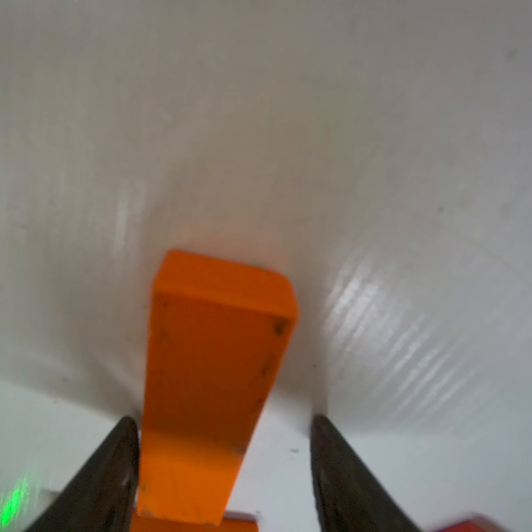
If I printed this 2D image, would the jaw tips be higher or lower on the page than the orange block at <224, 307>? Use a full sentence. The jaw tips are lower in the 2D image.
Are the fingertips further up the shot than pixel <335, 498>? Yes.
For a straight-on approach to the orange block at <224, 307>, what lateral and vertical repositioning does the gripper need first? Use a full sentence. In the plane at right angles to the fingers, the tool must move to align with the orange block at <224, 307> by 0.0 centimetres right and 5.5 centimetres up.
